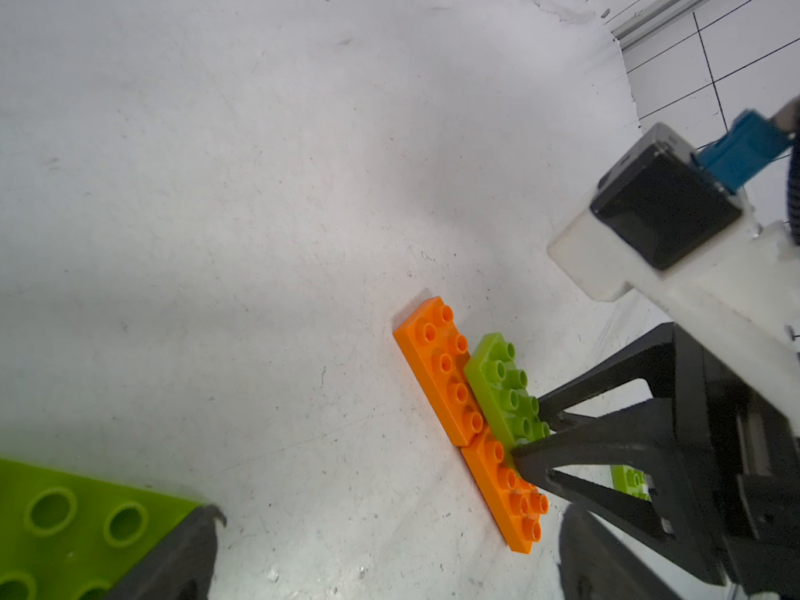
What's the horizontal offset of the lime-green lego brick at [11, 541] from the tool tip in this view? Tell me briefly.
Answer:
7.7 cm to the left, more or less.
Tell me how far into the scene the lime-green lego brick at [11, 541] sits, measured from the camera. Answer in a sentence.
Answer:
The camera is 8.5 cm from the lime-green lego brick at [11, 541].
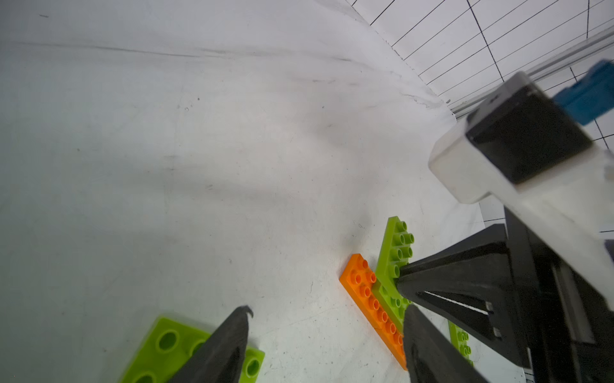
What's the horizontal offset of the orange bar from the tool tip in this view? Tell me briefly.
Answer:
4.0 cm to the right, more or less.
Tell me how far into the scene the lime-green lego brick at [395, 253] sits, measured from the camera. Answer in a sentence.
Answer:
The camera is 18.8 cm from the lime-green lego brick at [395, 253].
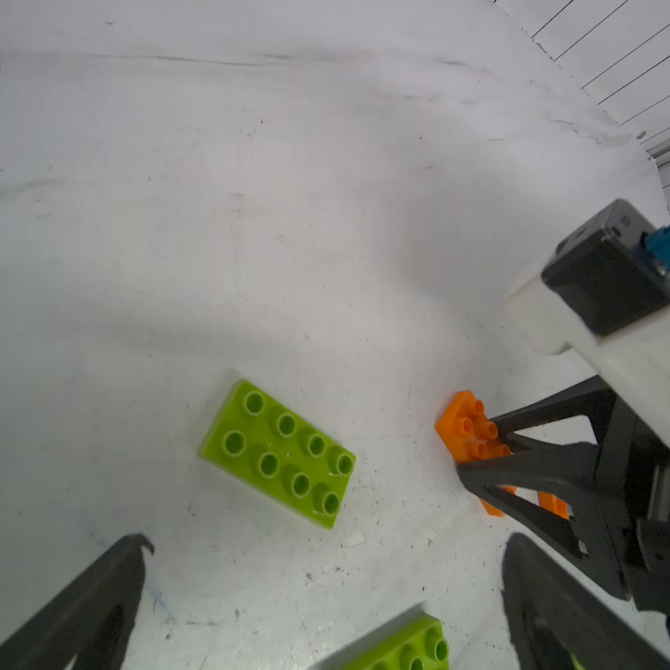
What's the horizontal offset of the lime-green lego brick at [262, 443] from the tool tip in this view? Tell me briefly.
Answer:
1.6 cm to the left, more or less.
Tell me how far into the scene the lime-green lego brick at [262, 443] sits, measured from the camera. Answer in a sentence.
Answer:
The camera is 14.9 cm from the lime-green lego brick at [262, 443].
